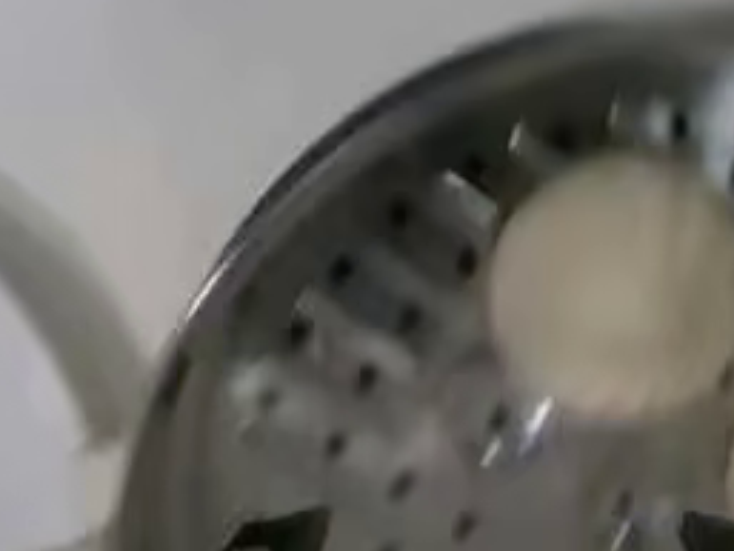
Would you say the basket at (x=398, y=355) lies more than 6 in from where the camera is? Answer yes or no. Yes.
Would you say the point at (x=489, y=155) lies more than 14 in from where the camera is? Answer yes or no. No.
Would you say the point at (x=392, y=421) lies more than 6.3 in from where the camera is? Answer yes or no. Yes.
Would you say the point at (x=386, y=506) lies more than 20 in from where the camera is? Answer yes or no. No.
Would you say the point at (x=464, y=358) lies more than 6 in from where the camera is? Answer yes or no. Yes.
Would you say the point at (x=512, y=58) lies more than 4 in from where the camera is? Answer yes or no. Yes.
